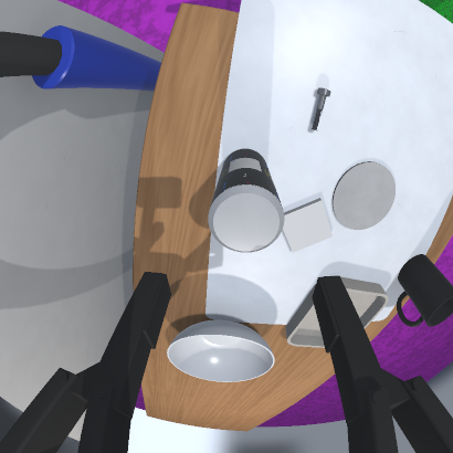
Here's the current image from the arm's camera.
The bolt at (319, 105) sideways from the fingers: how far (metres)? right 0.084 metres
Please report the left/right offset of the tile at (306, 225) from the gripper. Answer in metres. right 0.082 metres
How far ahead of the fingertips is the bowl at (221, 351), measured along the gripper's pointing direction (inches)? approximately 6.8 inches
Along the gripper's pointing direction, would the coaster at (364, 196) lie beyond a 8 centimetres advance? yes
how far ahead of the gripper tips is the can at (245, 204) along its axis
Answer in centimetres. approximately 6.6 centimetres
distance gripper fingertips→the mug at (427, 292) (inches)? approximately 14.2 inches
